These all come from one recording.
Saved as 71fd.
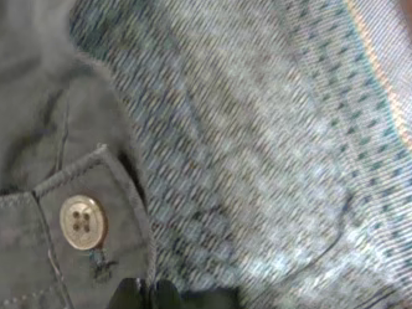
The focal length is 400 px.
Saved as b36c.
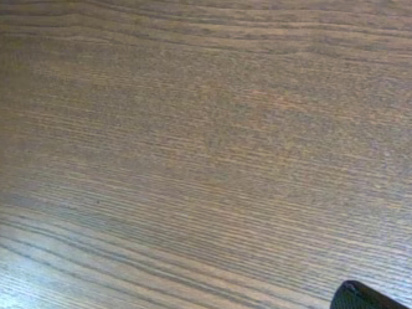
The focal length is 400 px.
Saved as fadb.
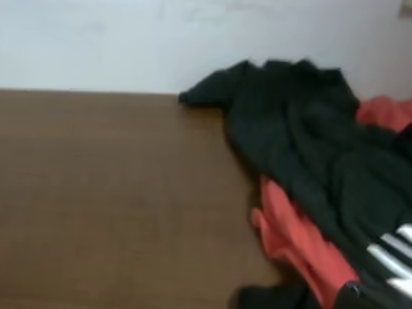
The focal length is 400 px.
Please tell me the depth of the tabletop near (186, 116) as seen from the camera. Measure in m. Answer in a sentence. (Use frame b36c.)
The tabletop near (186, 116) appears at a camera distance of 0.254 metres.

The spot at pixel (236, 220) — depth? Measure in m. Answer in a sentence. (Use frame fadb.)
Looking through the camera, the spot at pixel (236, 220) is about 0.380 metres away.

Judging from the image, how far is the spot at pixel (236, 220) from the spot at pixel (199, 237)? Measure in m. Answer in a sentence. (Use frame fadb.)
Measured point to point, the spot at pixel (236, 220) and the spot at pixel (199, 237) are 0.044 metres apart.

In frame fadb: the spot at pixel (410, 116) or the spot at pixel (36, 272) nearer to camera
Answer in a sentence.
Checking the spot at pixel (410, 116) against the spot at pixel (36, 272), the one with less depth is the spot at pixel (36, 272).

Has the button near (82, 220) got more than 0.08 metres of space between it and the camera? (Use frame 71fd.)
Yes

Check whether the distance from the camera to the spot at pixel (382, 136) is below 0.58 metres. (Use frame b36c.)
Yes

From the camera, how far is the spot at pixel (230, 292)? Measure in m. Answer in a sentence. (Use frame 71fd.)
The spot at pixel (230, 292) has a depth from the camera of 0.143 metres.

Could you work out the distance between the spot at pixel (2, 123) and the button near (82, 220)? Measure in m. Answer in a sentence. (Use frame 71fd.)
The real-world distance between the spot at pixel (2, 123) and the button near (82, 220) is approximately 0.045 metres.

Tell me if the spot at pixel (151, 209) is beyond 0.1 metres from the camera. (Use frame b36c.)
Yes

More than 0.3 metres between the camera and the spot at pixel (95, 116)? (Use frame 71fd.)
No

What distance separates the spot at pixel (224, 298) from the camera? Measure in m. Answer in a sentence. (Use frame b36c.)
Seen from the camera, the spot at pixel (224, 298) lies at a depth of 0.256 metres.

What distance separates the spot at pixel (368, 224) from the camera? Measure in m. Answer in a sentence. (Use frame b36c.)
The spot at pixel (368, 224) lies at roughly 0.238 metres from the camera.

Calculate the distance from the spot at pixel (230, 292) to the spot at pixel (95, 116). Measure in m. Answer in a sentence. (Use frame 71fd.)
Measured point to point, the spot at pixel (230, 292) and the spot at pixel (95, 116) are 0.078 metres apart.

